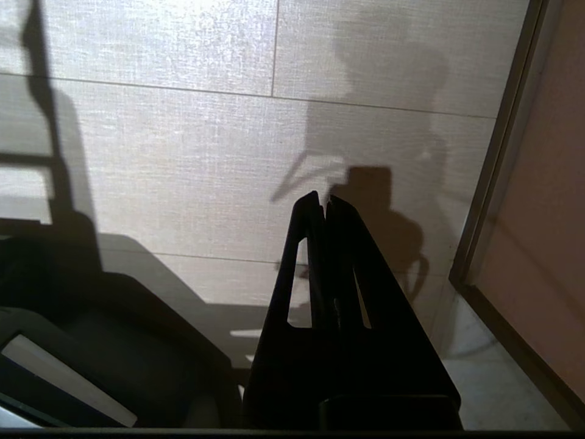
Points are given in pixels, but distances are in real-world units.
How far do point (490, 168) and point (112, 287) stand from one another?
475 millimetres

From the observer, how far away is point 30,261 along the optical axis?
440 millimetres

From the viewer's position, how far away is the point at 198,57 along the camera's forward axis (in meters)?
0.41

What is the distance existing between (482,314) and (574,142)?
0.629 feet

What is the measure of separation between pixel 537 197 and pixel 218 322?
396 mm

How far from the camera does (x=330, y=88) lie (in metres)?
0.42

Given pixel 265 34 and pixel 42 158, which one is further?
pixel 42 158

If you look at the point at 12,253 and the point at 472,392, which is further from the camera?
the point at 472,392

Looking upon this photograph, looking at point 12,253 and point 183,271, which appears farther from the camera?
point 183,271

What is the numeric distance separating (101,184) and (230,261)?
0.17m

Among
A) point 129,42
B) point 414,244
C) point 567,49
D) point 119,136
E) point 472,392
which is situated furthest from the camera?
point 472,392

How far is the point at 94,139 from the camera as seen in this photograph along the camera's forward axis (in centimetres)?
43.4

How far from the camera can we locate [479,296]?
438 mm

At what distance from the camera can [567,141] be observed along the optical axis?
0.34m

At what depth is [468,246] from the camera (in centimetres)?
45.9

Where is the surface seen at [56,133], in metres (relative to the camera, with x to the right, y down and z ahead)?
(-0.261, -0.094, 0.431)

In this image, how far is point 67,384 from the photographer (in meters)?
0.29

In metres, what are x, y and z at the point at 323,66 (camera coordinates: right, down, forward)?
(0.032, -0.159, 0.411)

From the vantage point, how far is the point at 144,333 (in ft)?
1.54

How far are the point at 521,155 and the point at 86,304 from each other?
517 millimetres

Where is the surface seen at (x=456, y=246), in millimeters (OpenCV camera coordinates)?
(202, 33, 484)

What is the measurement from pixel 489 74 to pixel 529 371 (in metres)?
0.30

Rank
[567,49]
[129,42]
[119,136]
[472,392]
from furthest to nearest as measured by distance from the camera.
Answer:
1. [472,392]
2. [119,136]
3. [129,42]
4. [567,49]
